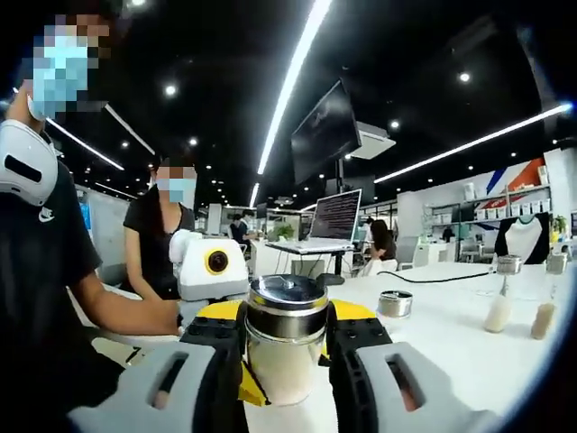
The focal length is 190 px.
Depth-wise, the laptop near (332, 224) or the bottle near (285, 361): which comes first?
Answer: the bottle
What is the true 3D distance from the laptop near (332, 224) to the tin near (395, 303)? Roughly is fine.
Answer: approximately 0.7 m
From the camera's point of view, is point (279, 97) or the tin near (395, 303) farther away?
Answer: point (279, 97)
Find the real distance, not the image one, between the bottle near (285, 361) and point (196, 102). Roughly is fine.
Answer: approximately 3.6 m
point (391, 273) or point (386, 112) nearer to camera
Answer: point (391, 273)
depth of point (196, 102)
Roughly is fine.
Answer: approximately 2.6 m
How far back from the lens is point (387, 214)? Roughly is fine.
Answer: approximately 5.3 m
